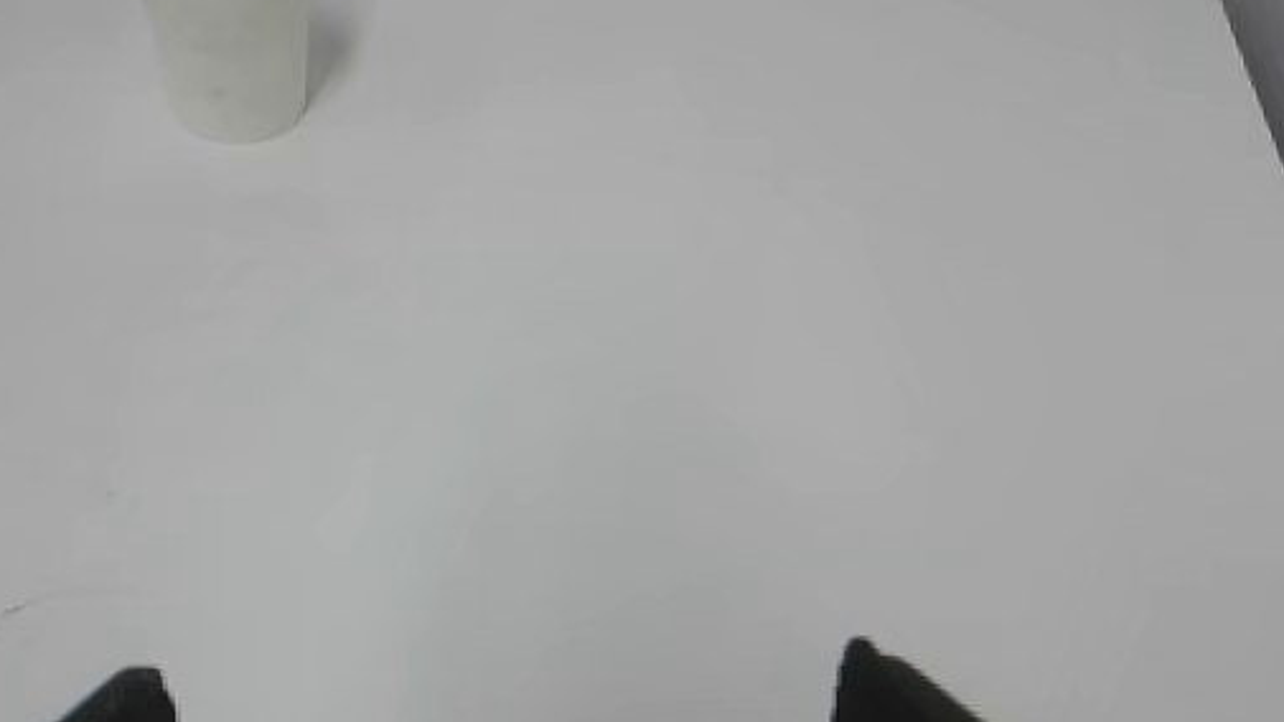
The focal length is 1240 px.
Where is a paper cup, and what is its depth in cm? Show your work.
Position in the image: (225, 24)
Edges: (153, 31), (308, 31)
Size in the image = 308 − 153 = 155 px
True size ≈ 5.7 cm
Distance from the camera = focal length × true size / size in the image = 1240 × 5.7 / 155 = 45.6 cm
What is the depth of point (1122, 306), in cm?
48.5
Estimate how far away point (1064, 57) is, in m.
0.584
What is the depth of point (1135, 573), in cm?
40.7
